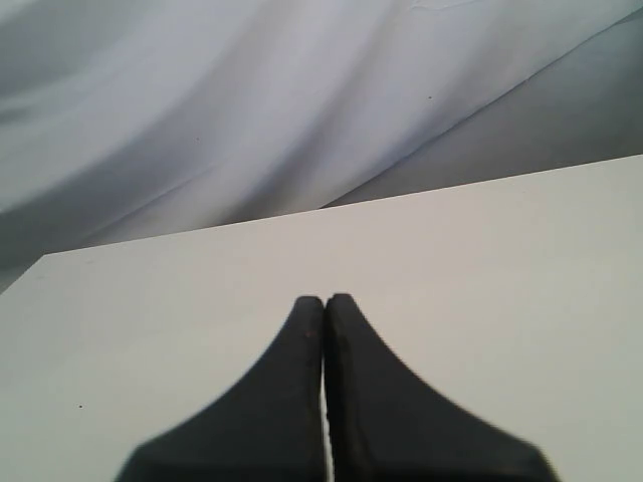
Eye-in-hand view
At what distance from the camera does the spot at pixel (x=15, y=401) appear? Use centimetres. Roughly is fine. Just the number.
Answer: 46
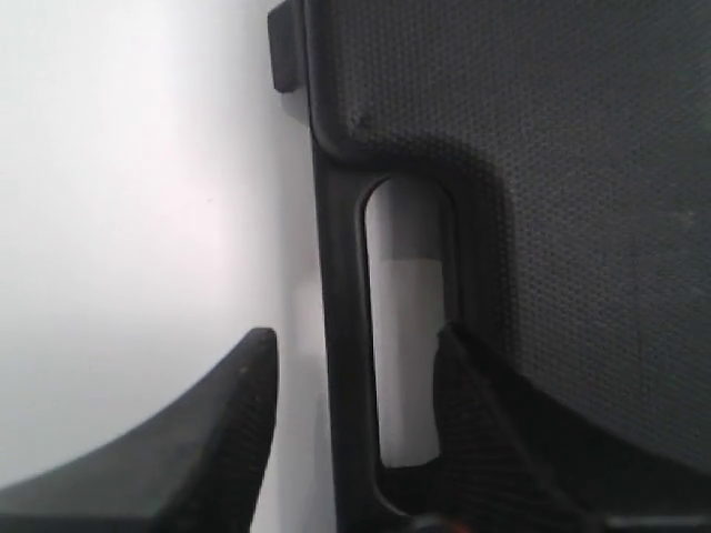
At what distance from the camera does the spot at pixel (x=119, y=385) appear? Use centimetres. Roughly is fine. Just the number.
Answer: 19
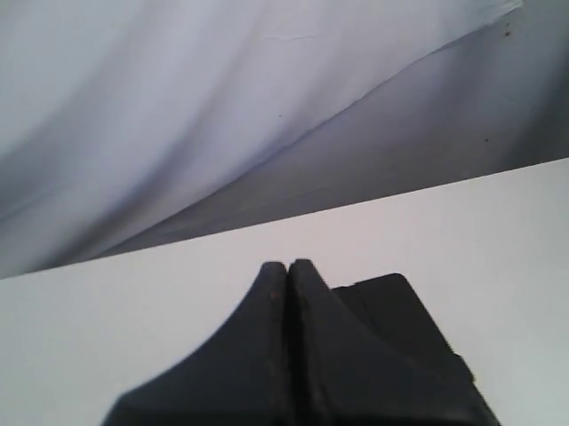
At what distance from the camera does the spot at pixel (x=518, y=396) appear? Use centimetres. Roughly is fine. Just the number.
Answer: 45
